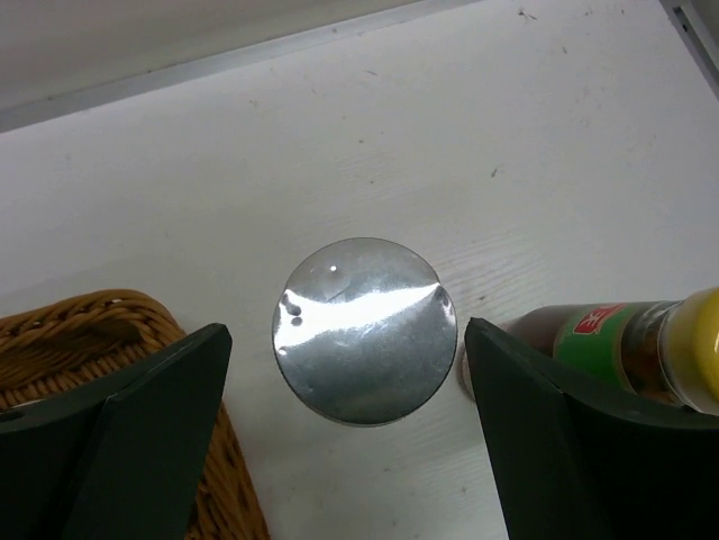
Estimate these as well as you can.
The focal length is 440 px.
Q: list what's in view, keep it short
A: shiny silver round object, wicker basket, yellow-capped container, white surface, black gripper fingers
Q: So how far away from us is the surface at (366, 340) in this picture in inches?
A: 5.3 inches
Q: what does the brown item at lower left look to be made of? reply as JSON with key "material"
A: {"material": "woven wicker"}
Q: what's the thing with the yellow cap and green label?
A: It's a bottle or jar lying on the right, with a red logo on its label.
